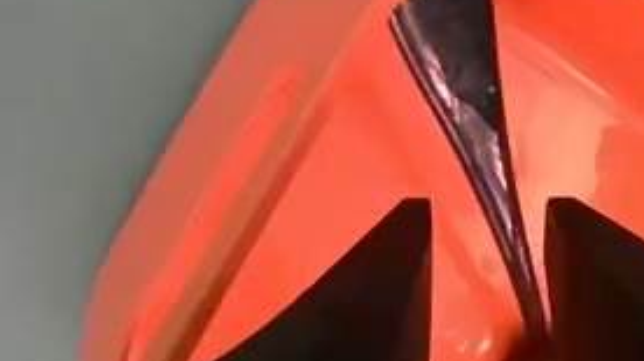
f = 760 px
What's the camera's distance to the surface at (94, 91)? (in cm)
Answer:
Approx. 15.3 centimeters
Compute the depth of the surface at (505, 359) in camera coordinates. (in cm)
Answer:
Approx. 20.8 centimeters
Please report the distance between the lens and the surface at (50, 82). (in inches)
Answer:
Approx. 5.9 inches
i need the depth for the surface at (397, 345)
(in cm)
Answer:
Approx. 6.7 centimeters
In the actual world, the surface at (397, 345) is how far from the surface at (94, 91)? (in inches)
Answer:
Approx. 4.1 inches
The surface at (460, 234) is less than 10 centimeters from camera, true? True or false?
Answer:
False
